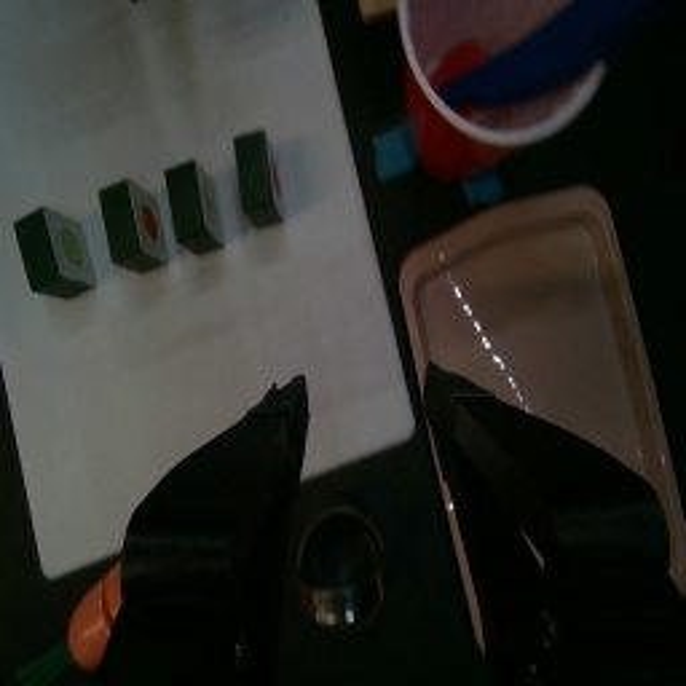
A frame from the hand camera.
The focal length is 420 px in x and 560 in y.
Input: From where this photo was taken, how far away is the pink plate at x=550, y=349 (meters)? Roughly is fine. Answer in a sentence.
Output: The picture puts the pink plate at x=550, y=349 at a depth of 0.28 meters.
Input: I want to know how far the spot at pixel x=73, y=199 is from the camera. Use meters. Roughly is fine. Answer in a sentence.
Output: The estimated depth of the spot at pixel x=73, y=199 from the camera is 0.29 meters.
Input: what depth is the blue knife at x=534, y=49 at
Use meters. Roughly is fine. Answer in a sentence.
Output: In this image, the depth of the blue knife at x=534, y=49 is roughly 0.20 meters.
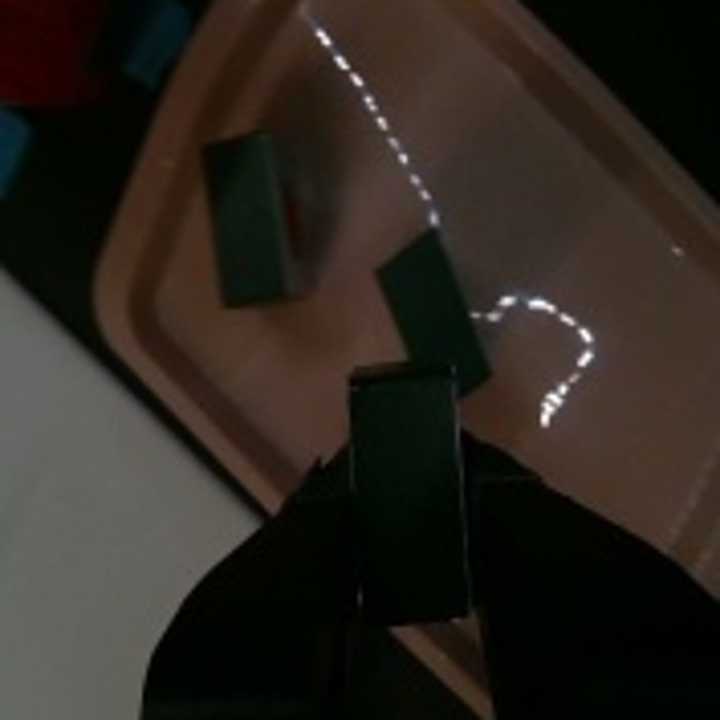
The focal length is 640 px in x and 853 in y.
Input: From where this photo was taken, how far away is the pink tray at x=685, y=388 (meters)? Roughly is fine. Answer in a sentence.
Output: The picture puts the pink tray at x=685, y=388 at a depth of 0.21 meters.
Input: I want to know how far the spot at pixel x=176, y=717 is from the camera. Use meters. Roughly is fine. Answer in a sentence.
Output: The estimated depth of the spot at pixel x=176, y=717 from the camera is 0.07 meters.
Input: what depth is the spot at pixel x=518, y=298 at
Use meters. Roughly is fine. Answer in a sentence.
Output: In this image, the depth of the spot at pixel x=518, y=298 is roughly 0.22 meters.
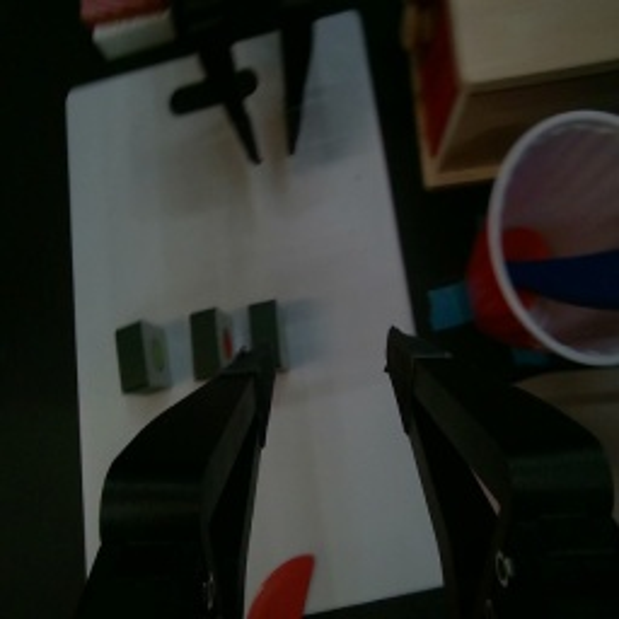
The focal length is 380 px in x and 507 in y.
Input: From where this photo was taken, how far away is the blue knife at x=583, y=281 (meters)? Roughly is fine. Answer in a sentence.
Output: The picture puts the blue knife at x=583, y=281 at a depth of 0.20 meters.
Input: I want to know how far the spot at pixel x=511, y=479 is from the camera. Use meters. Roughly is fine. Answer in a sentence.
Output: The estimated depth of the spot at pixel x=511, y=479 from the camera is 0.07 meters.
Input: what depth is the spot at pixel x=554, y=264 at
Use meters. Roughly is fine. Answer in a sentence.
Output: In this image, the depth of the spot at pixel x=554, y=264 is roughly 0.22 meters.
